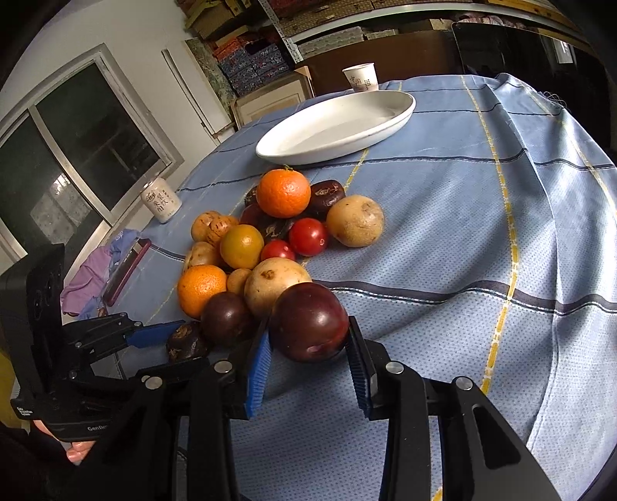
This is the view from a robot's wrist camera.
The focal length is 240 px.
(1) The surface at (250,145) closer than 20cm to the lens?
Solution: no
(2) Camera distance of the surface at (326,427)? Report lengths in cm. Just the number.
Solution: 10.1
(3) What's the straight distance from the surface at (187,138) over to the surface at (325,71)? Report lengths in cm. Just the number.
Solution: 97.1
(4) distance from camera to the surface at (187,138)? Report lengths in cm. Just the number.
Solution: 127.3
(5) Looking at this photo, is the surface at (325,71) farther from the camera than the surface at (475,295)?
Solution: yes
